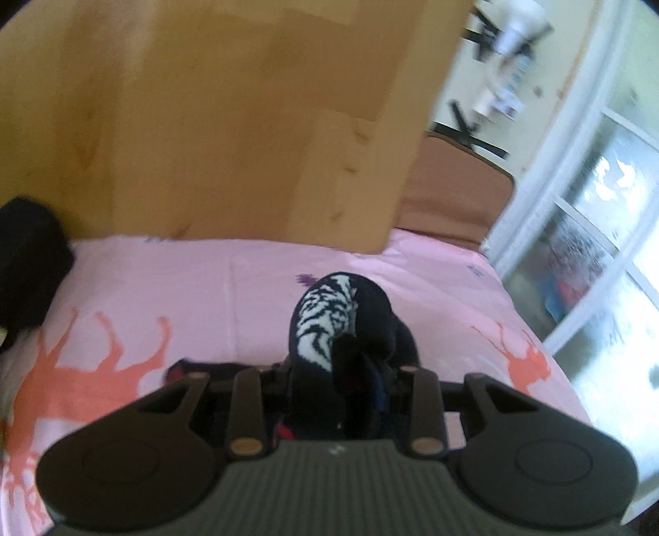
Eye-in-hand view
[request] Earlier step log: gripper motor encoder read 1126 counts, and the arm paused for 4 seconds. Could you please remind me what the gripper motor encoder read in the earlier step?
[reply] The gripper motor encoder read 1126 counts.
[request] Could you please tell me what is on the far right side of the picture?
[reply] A white-framed glass window or door
[request] Quick one: depth of the point at (453, 194)?
[reply] 55 cm
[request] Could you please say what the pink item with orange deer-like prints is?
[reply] A bed sheet
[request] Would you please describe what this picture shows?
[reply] A black gripper is over a pink sheet with orange animal prints, with a dark fabric item with a white pattern between its jaws, a wooden panel behind and white-framed glass panes to the side.
[request] Could you tell me how far apart the pink bed sheet at (206, 289) and the point at (453, 194) really are?
[reply] 47 cm
